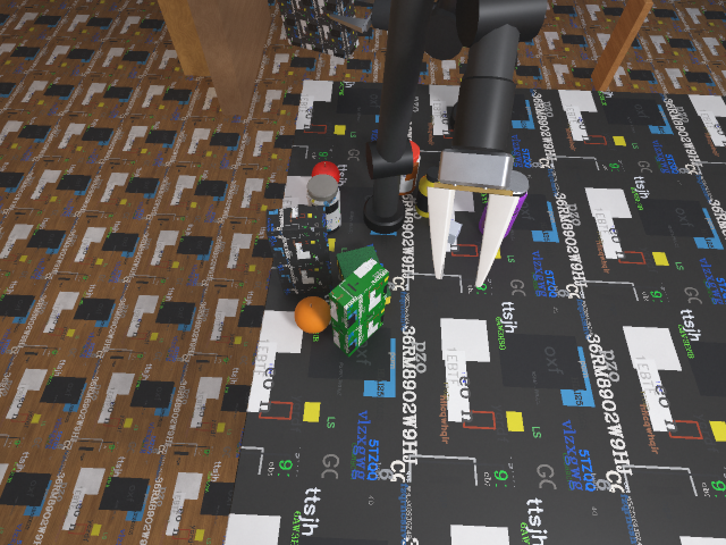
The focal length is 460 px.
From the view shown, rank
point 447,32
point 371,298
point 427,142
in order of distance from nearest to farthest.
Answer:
1. point 371,298
2. point 447,32
3. point 427,142

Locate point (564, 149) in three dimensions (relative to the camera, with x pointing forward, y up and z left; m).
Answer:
(1.052, 0.284, -0.465)

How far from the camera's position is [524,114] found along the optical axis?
1.113 m

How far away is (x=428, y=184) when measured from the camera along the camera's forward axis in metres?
0.877

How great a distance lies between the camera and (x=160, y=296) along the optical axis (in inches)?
66.26

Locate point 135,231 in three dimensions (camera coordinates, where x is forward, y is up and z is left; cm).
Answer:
(183.5, 16.7, 91.6)

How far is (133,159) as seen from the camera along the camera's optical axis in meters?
2.036

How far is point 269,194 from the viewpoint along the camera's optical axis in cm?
194.1

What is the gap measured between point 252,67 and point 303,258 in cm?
186.3

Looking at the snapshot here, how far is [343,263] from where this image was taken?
2.772 feet

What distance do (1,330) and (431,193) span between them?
1.759 meters

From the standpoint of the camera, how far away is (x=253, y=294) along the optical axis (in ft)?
5.553

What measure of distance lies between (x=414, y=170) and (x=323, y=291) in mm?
304

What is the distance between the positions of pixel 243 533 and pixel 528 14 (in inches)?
29.02

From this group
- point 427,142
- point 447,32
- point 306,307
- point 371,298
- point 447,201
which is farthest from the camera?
point 427,142

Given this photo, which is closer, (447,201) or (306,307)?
(447,201)

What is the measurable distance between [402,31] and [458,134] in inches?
6.21

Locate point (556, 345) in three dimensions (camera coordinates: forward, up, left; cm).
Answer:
(80.3, -12.9, -34.1)

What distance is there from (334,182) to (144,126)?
67.50 inches

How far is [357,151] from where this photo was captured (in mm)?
1041

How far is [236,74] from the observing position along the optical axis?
200.9cm

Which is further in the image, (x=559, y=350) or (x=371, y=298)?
(x=559, y=350)

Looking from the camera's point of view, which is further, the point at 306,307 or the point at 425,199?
the point at 425,199
